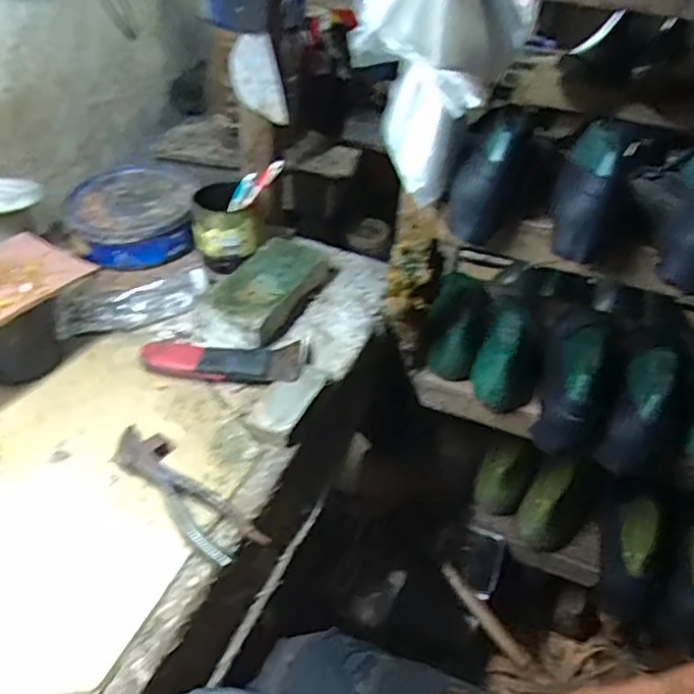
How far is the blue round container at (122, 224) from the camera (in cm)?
87.3
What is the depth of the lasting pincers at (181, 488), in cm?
55.4
